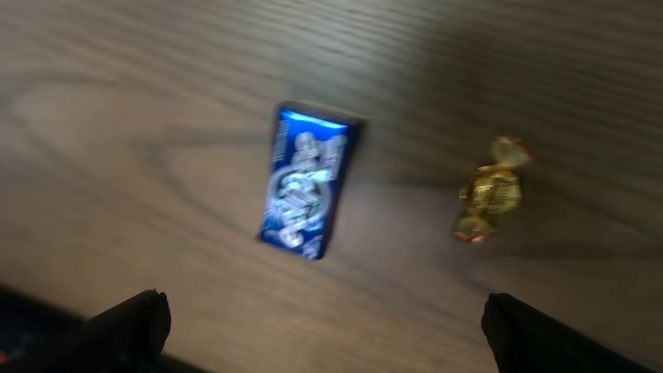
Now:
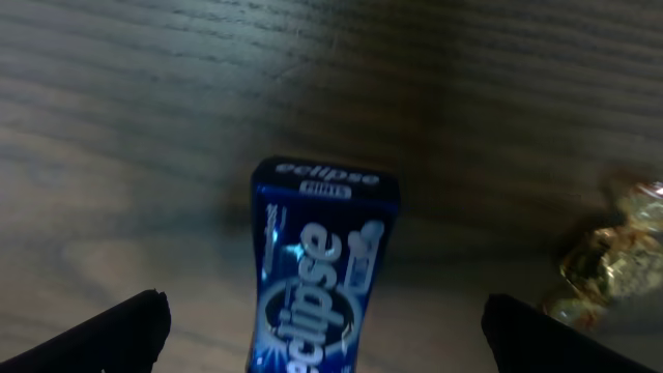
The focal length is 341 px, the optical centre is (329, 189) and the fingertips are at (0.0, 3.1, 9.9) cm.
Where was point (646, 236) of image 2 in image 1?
[507, 170]
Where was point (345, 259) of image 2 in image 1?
[322, 157]
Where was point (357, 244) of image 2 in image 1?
[330, 147]
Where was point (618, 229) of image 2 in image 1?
[493, 166]
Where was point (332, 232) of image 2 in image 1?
[314, 139]
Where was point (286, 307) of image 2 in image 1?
[283, 186]
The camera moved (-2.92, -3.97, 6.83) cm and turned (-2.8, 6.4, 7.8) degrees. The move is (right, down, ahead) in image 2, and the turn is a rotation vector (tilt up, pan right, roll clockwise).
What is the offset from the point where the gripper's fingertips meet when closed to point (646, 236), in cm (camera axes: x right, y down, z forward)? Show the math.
Same point in image 1: (507, 170)
Lens distortion: small
Corrected for the turn = (507, 170) rotated by (2.8, -6.4, -7.8) degrees = (457, 134)
Parallax in x = 457 - 646 = -189 px
Pixels from centre = 457 - 329 = 128 px
Depth = (focal length * move right - pixels from centre * move ahead) / parallax = (341 * (-2.92) - 128 * 6.83) / (-189) = (-995.72 - 874.24) / (-189) = -1869.96 / (-189) = 9.9 cm
Right of the camera = (x - centre x) * depth / focal length = (646 - 329) * 9.9 / 341 = 9.2 cm
Down from the camera = (y - centre y) * depth / focal length = (236 - 189) * 9.9 / 341 = 1.4 cm
From the fingertips = (right, down, depth) - fingertips = (9.2, 1.4, 9.9) - (0.0, 3.1, 9.9) = (9.2, -1.7, 0.0) cm
Between the fingers? no
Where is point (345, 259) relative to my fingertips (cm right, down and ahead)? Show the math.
Same point in image 1: (322, 157)
Lens distortion: small
Corrected for the turn = (322, 157) rotated by (2.8, -6.4, -7.8) degrees = (278, 144)
Parallax in y = 144 - 259 = -115 px
Pixels from centre = 144 - 189 = -45 px
Depth = (focal length * move down - pixels from centre * move ahead) / parallax = (341 * (-3.97) - (-45) * 6.83) / (-115) = (-1353.77 - (-307.35)) / (-115) = -1046.42 / (-115) = 9.1 cm
Right of the camera = (x - centre x) * depth / focal length = (345 - 329) * 9.1 / 341 = 0.4 cm
Down from the camera = (y - centre y) * depth / focal length = (259 - 189) * 9.1 / 341 = 1.9 cm
From the fingertips = (right, down, depth) - fingertips = (0.4, 1.9, 9.1) - (0.0, 3.1, 9.9) = (0.4, -1.2, -0.8) cm
Between the fingers? maybe
